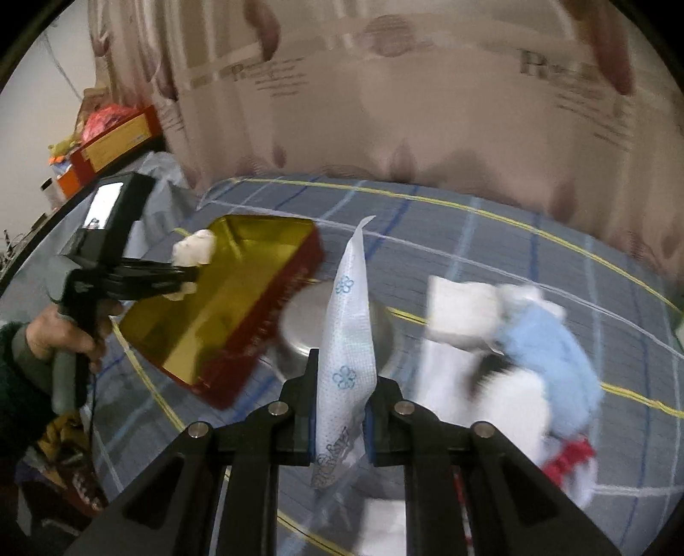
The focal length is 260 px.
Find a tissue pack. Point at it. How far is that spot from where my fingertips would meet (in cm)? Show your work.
Where the fingertips would meet: at (342, 362), depth ≈ 12.9 cm
Tissue pack: at (348, 342), depth ≈ 9.7 cm
Ahead = object depth − fingertip depth = 9.7 − 12.9 = -3.2 cm
Right of the fingertips ≈ 0.2 cm
Down from the fingertips ≈ -1.7 cm
Distance = √(ahead² + right² + down²) = √((-3.2)² + 0.2² + (-1.7)²) = 3.6 cm
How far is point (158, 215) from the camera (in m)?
0.73
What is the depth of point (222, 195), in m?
0.55
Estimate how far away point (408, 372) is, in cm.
21.9
